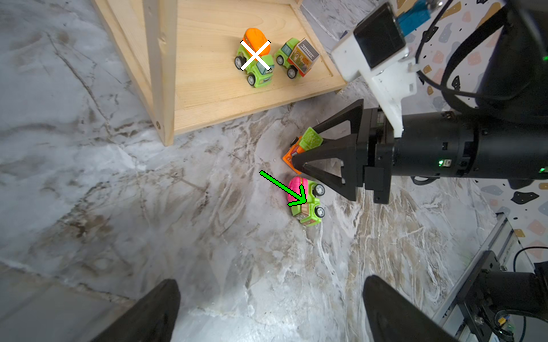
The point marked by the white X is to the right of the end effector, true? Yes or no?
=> no
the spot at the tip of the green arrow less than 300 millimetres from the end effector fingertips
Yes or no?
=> yes
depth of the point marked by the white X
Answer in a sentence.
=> The z-distance from the camera to the point marked by the white X is 213 millimetres.
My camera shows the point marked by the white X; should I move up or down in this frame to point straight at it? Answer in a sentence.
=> In image space, the end effector points at the point marked by the white X after moving up.
